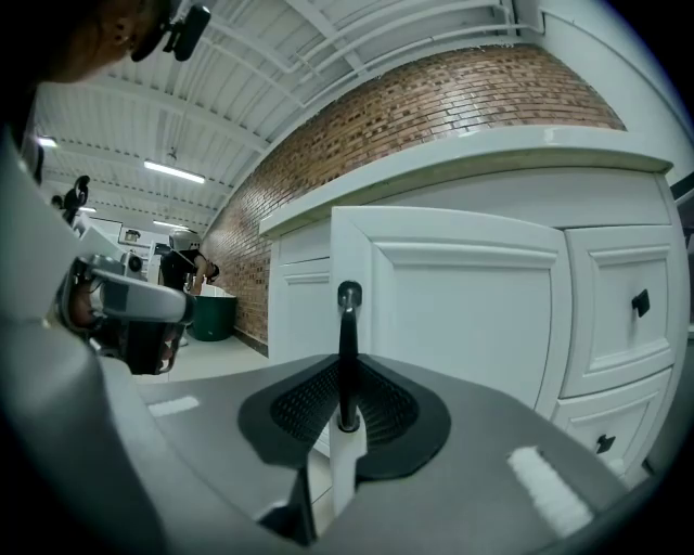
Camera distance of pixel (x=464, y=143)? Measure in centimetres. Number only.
15.4
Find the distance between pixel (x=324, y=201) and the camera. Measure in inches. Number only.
11.5
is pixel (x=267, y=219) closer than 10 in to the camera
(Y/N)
N
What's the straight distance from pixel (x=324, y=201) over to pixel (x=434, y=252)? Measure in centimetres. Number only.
23.7
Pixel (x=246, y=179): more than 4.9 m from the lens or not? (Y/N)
N
